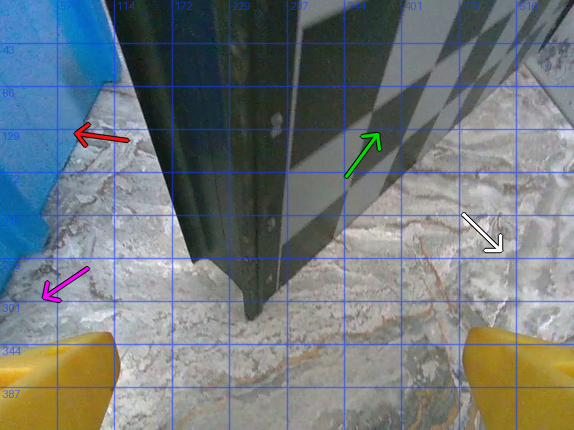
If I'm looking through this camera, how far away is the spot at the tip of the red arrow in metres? 0.208
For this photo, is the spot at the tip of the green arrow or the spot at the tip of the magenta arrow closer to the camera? spot at the tip of the green arrow
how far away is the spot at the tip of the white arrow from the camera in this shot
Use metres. 0.184
